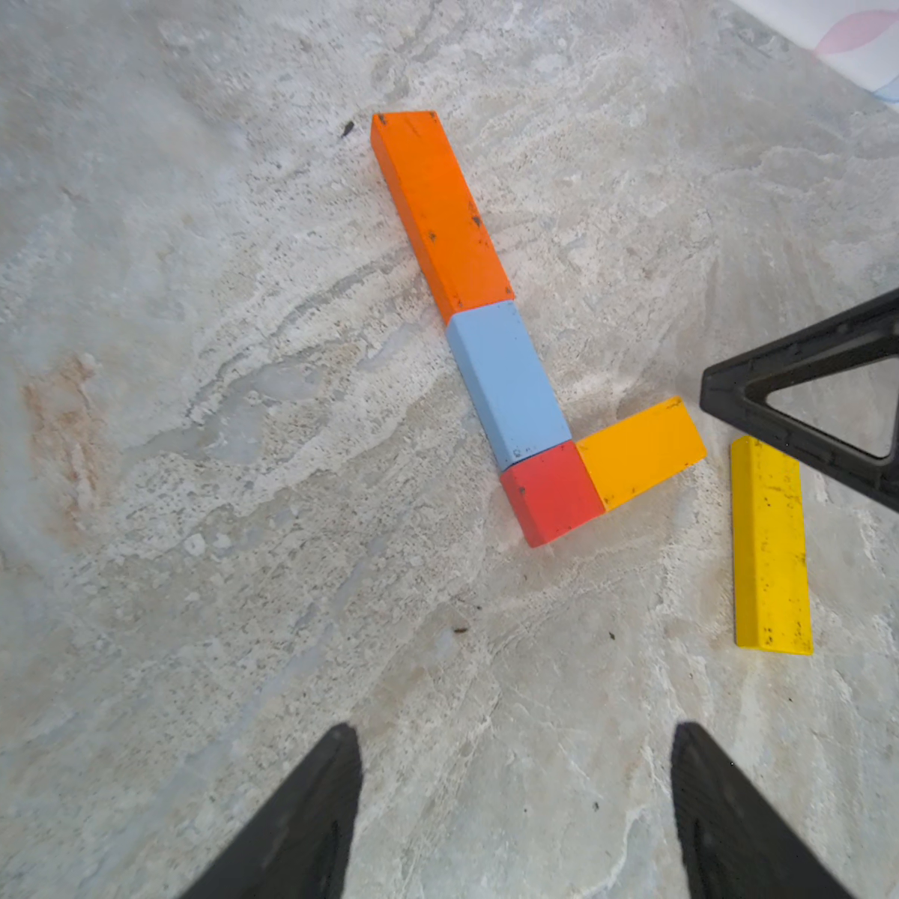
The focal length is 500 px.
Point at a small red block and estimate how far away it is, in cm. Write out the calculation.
Location: (550, 496)
Edge pixels: (534, 456), (569, 531)
Apparent size = √((569 − 534)² + (531 − 456)²) = 83 px
Real size ≈ 3.0 cm
Depth = focal length × real size / apparent size = 500 × 3.0 / 83 = 18.1 cm
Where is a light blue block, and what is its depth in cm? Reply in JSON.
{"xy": [509, 383], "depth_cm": 19.7}
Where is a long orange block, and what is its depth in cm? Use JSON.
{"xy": [441, 211], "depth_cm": 20.7}
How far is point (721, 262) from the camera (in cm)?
28.1
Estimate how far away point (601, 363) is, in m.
0.23
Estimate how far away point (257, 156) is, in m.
0.20
